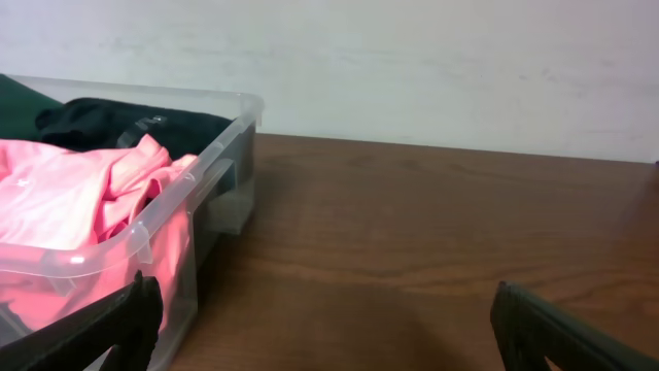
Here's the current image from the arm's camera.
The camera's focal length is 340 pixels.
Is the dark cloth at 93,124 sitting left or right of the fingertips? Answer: Left.
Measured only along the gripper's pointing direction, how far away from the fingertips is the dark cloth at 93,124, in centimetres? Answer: 21.8 cm.
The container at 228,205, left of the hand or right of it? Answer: Left.
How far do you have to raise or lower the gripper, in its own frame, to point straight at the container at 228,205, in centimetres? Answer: Down: 9.5 cm.
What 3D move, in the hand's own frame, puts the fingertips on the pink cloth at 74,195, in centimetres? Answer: Left: 16.3 cm, down: 2.4 cm, forward: 11.8 cm.
